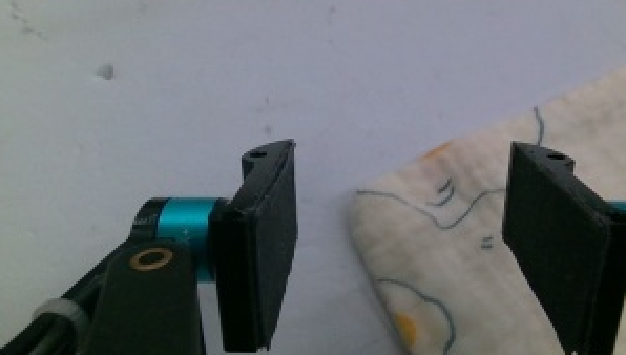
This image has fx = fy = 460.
Question: which one closer to camera, the spot at pixel column 488, row 339 or the spot at pixel column 194, row 183?
Answer: the spot at pixel column 488, row 339

Question: What's the depth of the spot at pixel column 30, row 204 in this frame, in m? A rough figure will do.
Answer: 0.13 m

Question: From the spot at pixel column 488, row 339, how far is the spot at pixel column 30, row 204, in m? A rough figure will do.
Answer: 0.13 m

Question: Please tell me the depth of the spot at pixel column 32, row 78 as seen from the camera. I need it in m. A rough figure will do.
Answer: 0.16 m

Question: How far away from the viewer does the spot at pixel column 246, row 246 sit, in m? A rough figure will do.
Answer: 0.07 m

